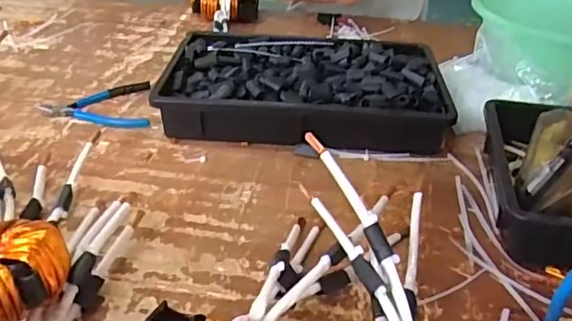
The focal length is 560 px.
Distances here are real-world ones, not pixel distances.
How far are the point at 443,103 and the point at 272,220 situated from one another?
0.27 metres

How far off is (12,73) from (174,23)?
1.058 feet

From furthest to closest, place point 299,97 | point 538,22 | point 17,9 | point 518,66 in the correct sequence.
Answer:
point 17,9, point 538,22, point 518,66, point 299,97

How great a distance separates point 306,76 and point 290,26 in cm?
33.1

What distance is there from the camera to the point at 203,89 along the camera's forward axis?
2.301 ft

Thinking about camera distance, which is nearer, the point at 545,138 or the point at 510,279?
the point at 510,279

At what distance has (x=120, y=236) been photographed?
51.8 centimetres

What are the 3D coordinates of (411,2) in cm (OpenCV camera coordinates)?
(25.9, -32.7, 116.4)

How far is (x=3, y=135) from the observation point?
2.271 ft

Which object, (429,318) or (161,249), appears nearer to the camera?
(429,318)

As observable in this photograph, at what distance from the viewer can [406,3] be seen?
45.80 inches

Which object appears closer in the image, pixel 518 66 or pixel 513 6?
pixel 518 66

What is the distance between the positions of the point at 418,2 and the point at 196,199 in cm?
77.1

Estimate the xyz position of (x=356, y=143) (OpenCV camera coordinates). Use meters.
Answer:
(0.086, -0.021, 0.684)

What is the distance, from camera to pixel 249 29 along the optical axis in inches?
41.50

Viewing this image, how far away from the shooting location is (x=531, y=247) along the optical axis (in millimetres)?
559

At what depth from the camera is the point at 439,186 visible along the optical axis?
25.12 inches

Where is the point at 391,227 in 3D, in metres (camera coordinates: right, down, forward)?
(0.109, 0.069, 0.577)

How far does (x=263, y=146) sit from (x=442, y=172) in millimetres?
218

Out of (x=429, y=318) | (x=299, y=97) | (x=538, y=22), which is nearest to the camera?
(x=429, y=318)

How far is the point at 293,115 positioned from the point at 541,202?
0.28 meters

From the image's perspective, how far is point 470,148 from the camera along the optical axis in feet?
2.34

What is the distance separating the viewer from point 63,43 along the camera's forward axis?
3.082ft
